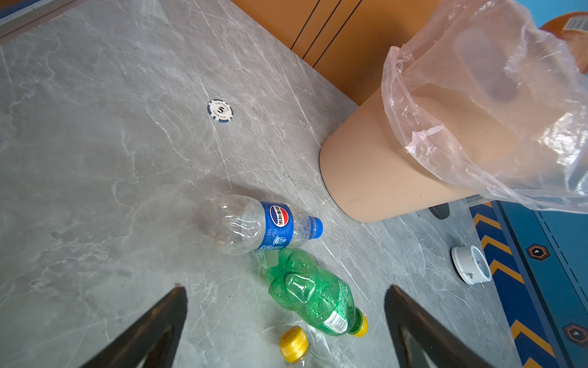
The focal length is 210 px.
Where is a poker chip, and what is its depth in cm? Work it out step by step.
Location: (220, 110)
Edges: (208, 111), (232, 111)
Size in the image = 232 - 208 = 24 px
Actual size ~ 3.8 cm
Depth = focal length * actual size / size in the image = 210 * 3.8 / 24 = 33.2 cm
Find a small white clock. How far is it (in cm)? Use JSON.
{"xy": [471, 264], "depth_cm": 50.1}
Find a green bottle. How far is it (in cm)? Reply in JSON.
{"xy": [313, 296], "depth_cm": 22.1}
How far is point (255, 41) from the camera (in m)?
0.456
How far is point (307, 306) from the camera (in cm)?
22.1
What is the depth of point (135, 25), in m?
0.310
